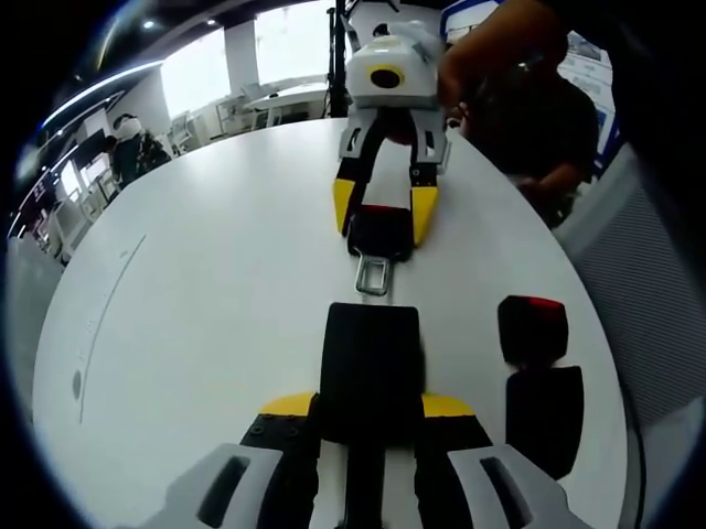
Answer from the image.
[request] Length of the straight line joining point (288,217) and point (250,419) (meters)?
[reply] 0.186 meters
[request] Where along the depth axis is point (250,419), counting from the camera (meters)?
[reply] 0.111 meters
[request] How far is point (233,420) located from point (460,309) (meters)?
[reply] 0.171 meters
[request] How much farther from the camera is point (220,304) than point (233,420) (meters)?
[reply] 0.051 meters
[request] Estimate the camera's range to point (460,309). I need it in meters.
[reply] 0.157 meters
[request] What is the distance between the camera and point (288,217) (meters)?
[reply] 0.223 meters
